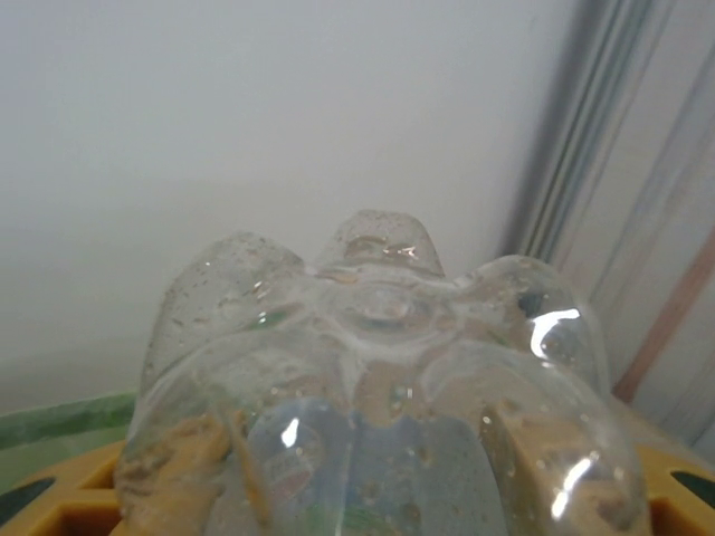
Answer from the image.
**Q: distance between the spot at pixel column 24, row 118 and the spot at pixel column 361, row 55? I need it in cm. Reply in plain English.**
Around 34.5 cm, point to point.

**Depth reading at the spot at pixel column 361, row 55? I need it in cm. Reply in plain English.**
Maybe 50.9 cm.

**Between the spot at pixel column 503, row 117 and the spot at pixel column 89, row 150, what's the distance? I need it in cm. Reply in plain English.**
Straight line: 60.1 cm.

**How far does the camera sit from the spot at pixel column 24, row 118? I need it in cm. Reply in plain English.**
It's 35.8 cm away.

